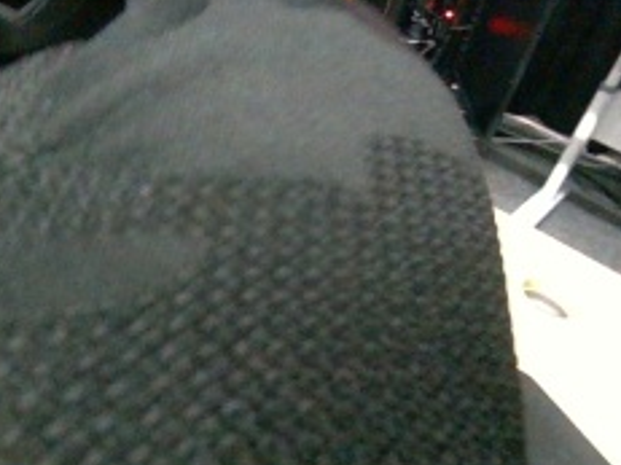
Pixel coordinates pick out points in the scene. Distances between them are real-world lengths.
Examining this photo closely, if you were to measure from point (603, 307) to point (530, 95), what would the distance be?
1863 mm

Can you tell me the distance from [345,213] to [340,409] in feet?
0.07

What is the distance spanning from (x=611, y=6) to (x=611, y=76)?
486mm

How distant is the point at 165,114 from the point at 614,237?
6.415ft

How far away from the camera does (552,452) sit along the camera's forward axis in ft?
0.23

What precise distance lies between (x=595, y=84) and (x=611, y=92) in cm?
48.9

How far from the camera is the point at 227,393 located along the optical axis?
52mm

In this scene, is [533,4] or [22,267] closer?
[22,267]

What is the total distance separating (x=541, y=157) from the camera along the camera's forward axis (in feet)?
6.83

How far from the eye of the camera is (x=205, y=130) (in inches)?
2.55

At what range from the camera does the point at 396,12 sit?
5.313 feet

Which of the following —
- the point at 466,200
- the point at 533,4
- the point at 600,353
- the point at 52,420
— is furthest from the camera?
the point at 533,4

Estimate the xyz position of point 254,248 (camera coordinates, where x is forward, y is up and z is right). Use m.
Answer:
(0.059, -0.002, -0.006)

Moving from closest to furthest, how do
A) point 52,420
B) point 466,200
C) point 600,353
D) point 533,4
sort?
point 52,420, point 466,200, point 600,353, point 533,4

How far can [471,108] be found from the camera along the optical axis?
1981mm

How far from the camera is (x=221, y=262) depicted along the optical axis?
0.189 feet

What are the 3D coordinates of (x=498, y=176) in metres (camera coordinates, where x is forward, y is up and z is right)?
(1.927, 0.181, 0.608)

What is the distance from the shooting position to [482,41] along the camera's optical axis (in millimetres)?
1995

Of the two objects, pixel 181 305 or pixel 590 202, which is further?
pixel 590 202

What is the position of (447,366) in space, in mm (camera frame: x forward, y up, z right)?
(62, -14, 14)

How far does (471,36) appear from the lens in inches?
83.05

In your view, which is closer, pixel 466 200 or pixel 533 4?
pixel 466 200

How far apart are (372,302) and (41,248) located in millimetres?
33
